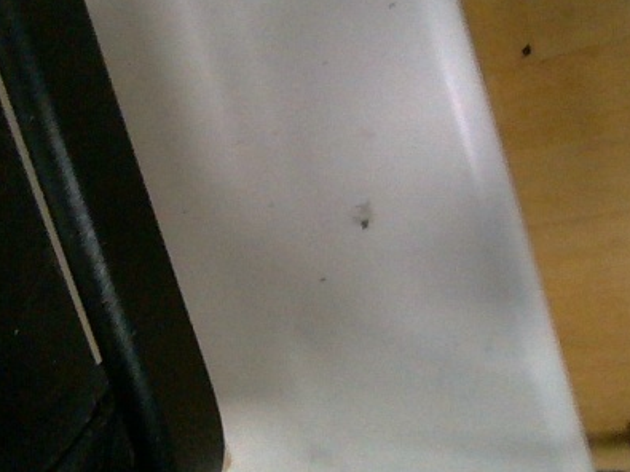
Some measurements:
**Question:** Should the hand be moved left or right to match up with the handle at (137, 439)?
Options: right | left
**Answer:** left

